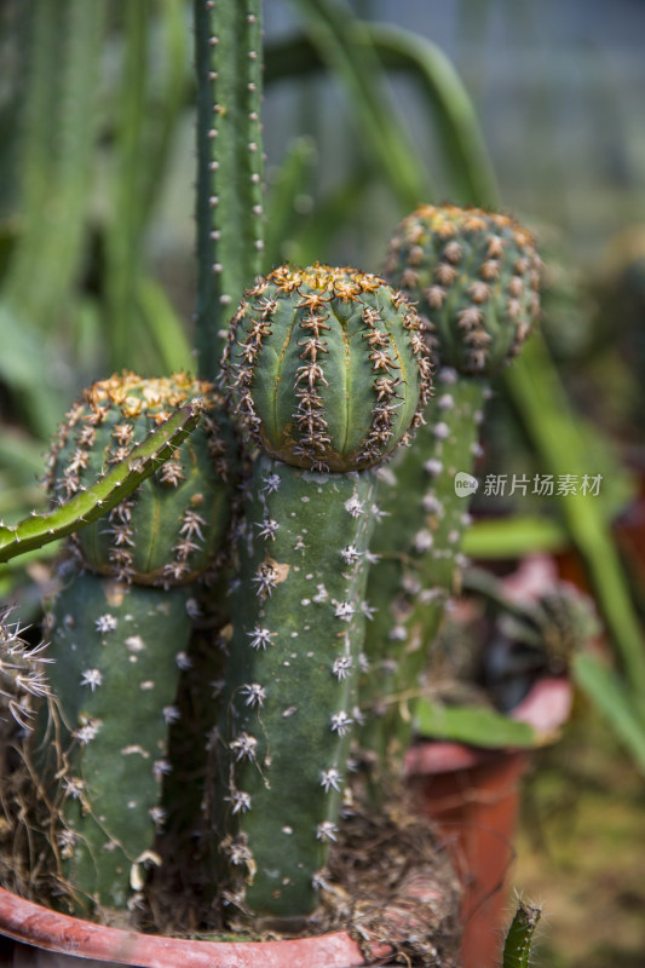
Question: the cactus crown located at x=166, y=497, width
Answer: Roughly 51mm.

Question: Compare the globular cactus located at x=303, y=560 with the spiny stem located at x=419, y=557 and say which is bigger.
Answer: The globular cactus.

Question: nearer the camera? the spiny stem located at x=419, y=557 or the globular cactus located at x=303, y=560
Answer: The globular cactus.

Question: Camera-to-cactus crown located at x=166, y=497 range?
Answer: Roughly 340mm.

